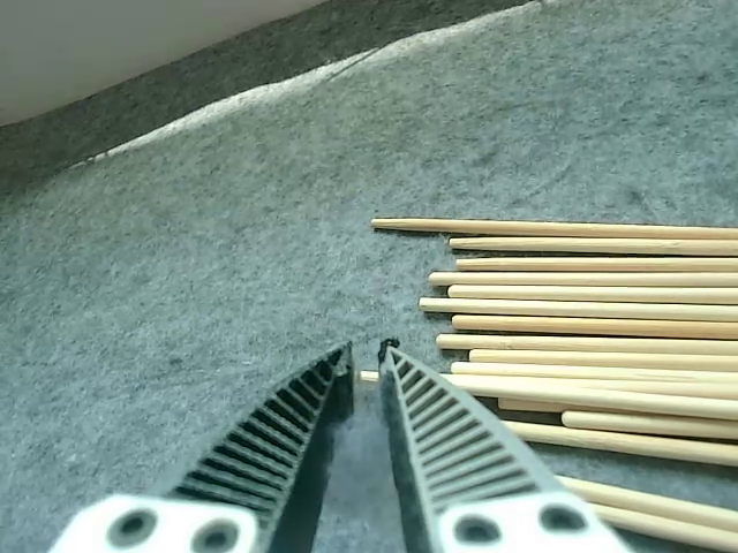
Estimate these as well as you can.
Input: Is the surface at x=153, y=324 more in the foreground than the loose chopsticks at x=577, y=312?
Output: No.
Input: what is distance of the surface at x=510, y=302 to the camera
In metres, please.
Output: 0.198m.
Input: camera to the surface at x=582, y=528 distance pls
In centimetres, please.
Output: 7.3cm.
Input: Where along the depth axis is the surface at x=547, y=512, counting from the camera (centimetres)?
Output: 7.6cm.
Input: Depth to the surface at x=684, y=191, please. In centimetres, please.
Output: 20.5cm.
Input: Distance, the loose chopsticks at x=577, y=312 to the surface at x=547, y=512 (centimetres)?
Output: 12.5cm.
